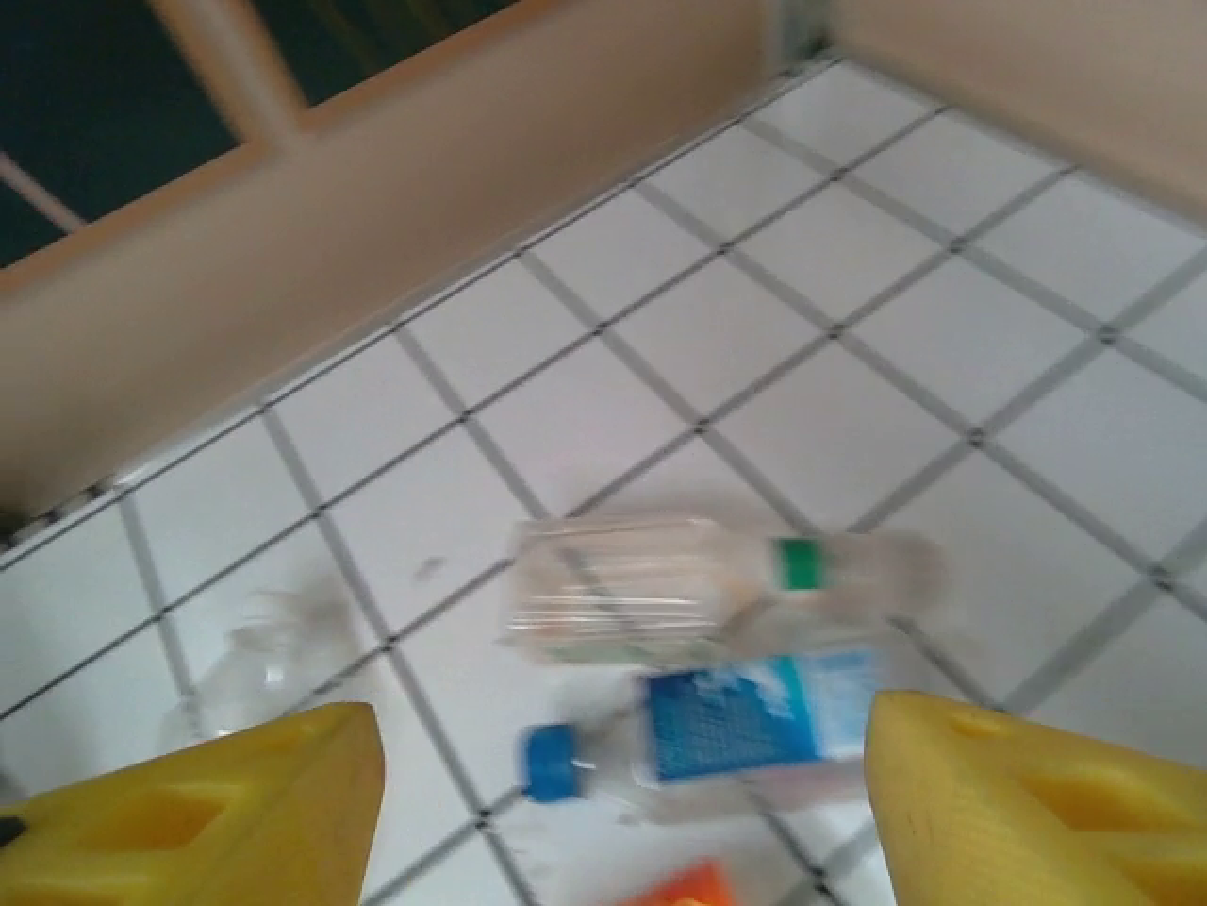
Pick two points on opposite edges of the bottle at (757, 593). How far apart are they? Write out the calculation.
Actual span ≈ 19.0 cm
Opposite edges: (513, 585), (931, 600)
Apparent span = √((931 − 513)² + (600 − 585)²) = 418 px
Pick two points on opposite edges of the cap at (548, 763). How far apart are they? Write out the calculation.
Actual span ≈ 2.0 cm
Opposite edges: (522, 766), (573, 762)
Apparent span = √((573 − 522)² + (766 − 762)²) = 51 px
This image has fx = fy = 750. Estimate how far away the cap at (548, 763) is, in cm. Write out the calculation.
Depth = focal length × actual span ÷ apparent span = 750 × 2.0 ÷ 51 = 29.4 cm
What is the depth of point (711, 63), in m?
0.603
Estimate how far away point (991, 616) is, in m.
0.331
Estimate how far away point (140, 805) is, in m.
0.070
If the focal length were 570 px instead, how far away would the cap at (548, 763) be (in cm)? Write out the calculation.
Depth = focal length × actual span ÷ apparent span = 570 × 2.0 ÷ 51 = 22.4 cm
